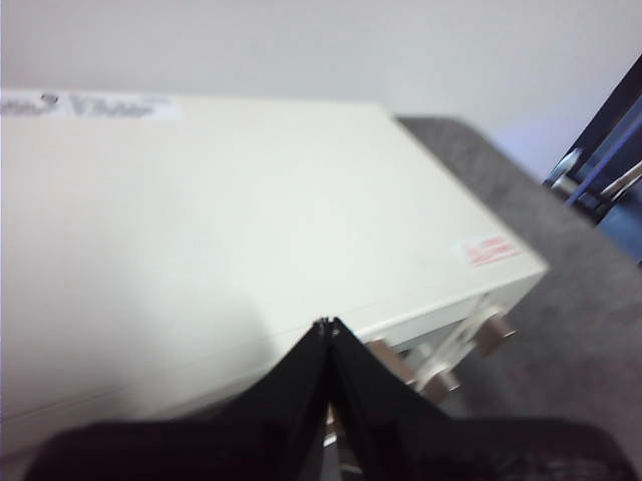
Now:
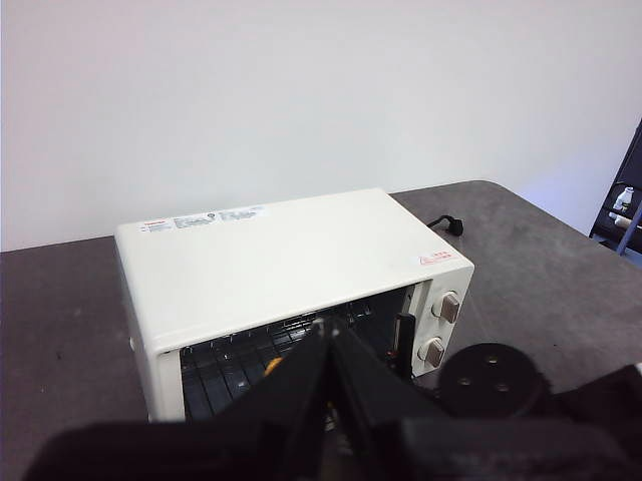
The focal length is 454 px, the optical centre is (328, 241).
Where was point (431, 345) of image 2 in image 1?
[433, 376]
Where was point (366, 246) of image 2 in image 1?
[372, 213]
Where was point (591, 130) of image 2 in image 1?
[579, 79]
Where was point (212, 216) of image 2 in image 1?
[51, 101]
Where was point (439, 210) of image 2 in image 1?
hidden
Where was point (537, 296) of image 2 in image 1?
hidden
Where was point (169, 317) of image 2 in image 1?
out of view
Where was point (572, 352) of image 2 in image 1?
[572, 366]
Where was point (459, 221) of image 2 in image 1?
hidden
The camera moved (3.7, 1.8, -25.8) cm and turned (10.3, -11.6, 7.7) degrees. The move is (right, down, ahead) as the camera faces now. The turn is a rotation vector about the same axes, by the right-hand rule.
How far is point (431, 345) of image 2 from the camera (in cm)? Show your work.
In image 1: (433, 376)
Lens distortion: small
Without the rotation = (433, 376) rotated by (-10.3, 11.6, -7.7) degrees = (575, 461)
Parallax in x = 575 - 431 = 144 px
Pixels from centre = 575 - 328 = 247 px
Depth = (focal length * move right - pixels from centre * move ahead) / parallax = (454 * 3.7 - 247 * (-25.8)) / 144 = (1679.8 - (-6372.6)) / 144 = 8052.4 / 144 = 55.9 cm
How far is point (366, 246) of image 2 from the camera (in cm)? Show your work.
In image 1: (372, 213)
Lens distortion: small
Without the rotation = (372, 213) rotated by (-10.3, 11.6, -7.7) degrees = (470, 283)
Parallax in x = 470 - 366 = 104 px
Pixels from centre = 470 - 328 = 142 px
Depth = (focal length * move right - pixels from centre * move ahead) / parallax = (454 * 3.7 - 142 * (-25.8)) / 104 = (1679.8 - (-3663.6)) / 104 = 5343.4 / 104 = 51.4 cm
